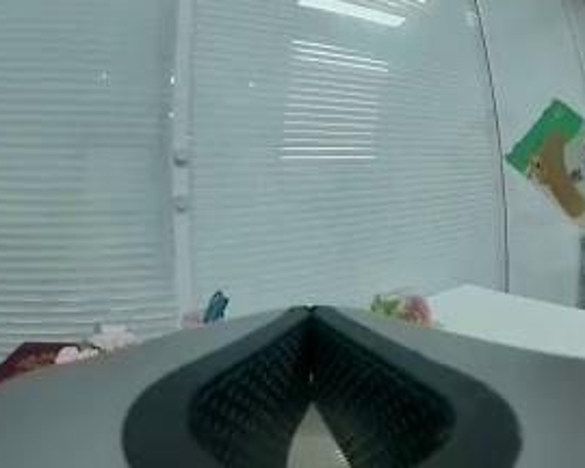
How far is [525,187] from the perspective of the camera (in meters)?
1.14

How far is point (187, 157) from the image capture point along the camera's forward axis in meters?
0.65

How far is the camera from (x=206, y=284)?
2.362ft

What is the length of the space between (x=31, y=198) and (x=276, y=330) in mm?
691

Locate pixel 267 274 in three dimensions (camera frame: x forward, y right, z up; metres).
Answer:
(0.770, -0.057, -0.093)

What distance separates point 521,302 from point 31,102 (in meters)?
1.26

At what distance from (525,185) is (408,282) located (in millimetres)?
712

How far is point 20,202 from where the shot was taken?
0.55m

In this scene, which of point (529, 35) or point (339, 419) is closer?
point (339, 419)

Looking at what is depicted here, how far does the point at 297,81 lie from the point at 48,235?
648 mm

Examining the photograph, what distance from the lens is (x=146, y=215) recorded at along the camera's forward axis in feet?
2.12

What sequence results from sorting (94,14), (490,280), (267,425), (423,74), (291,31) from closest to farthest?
(267,425) → (94,14) → (291,31) → (423,74) → (490,280)

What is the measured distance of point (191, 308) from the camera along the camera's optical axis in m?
0.69

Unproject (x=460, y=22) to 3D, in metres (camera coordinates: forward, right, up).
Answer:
(0.941, 0.626, 0.755)

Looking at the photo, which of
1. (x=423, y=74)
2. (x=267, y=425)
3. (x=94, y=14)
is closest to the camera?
(x=267, y=425)

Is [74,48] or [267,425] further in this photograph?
[74,48]

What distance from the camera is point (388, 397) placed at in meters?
0.08

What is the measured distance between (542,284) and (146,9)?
1749mm

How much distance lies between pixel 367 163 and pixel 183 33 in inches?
22.07

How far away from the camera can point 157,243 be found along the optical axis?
0.66 meters

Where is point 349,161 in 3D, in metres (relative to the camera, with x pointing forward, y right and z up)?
(0.818, 0.148, 0.184)

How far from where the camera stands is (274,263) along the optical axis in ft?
2.54

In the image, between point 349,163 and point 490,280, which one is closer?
point 349,163
